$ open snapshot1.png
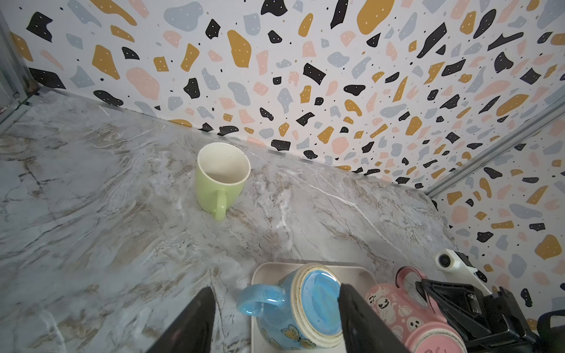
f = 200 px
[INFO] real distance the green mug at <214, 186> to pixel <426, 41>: 498mm
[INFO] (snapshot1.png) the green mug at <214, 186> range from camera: 289mm
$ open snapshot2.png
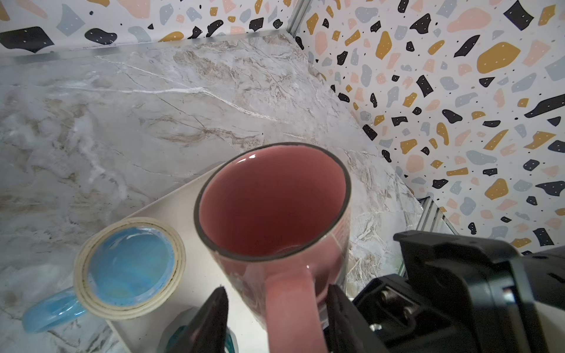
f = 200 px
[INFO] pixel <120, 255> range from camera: 180mm
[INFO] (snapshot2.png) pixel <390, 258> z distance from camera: 492mm
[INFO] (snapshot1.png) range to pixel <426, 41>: 406mm
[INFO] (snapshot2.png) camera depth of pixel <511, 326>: 78mm
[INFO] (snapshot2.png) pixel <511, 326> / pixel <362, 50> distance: 724mm
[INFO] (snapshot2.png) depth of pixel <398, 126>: 650mm
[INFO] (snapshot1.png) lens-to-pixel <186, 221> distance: 340mm
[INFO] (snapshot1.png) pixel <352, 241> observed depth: 471mm
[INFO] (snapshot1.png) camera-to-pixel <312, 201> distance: 491mm
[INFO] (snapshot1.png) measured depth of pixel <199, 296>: 85mm
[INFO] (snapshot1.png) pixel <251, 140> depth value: 545mm
